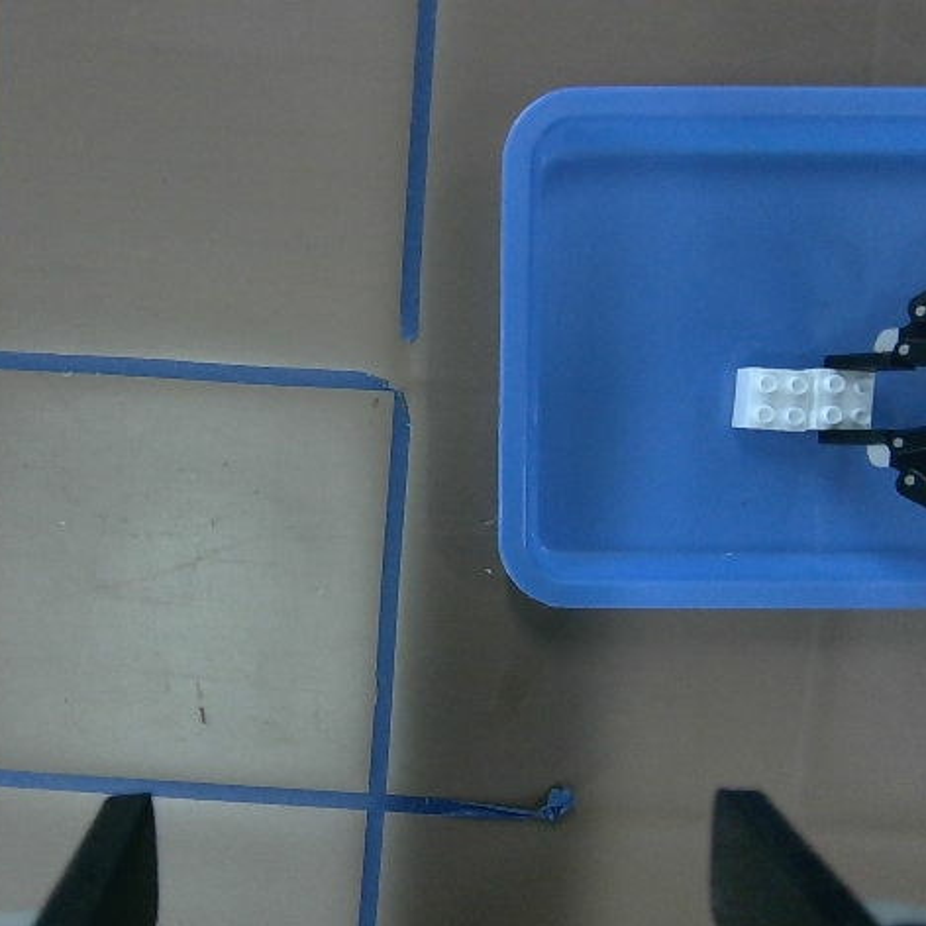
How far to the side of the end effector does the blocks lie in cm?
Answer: Right: 21.5 cm
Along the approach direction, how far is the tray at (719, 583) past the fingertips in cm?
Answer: 31.3 cm
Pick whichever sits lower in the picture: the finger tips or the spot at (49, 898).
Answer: The spot at (49, 898)
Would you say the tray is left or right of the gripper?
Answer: Right
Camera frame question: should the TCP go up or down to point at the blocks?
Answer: Up
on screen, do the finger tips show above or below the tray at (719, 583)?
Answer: Below
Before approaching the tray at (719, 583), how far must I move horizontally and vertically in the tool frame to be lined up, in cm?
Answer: Right: 17.1 cm / down: 3.3 cm
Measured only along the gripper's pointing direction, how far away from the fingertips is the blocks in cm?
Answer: 32.3 cm
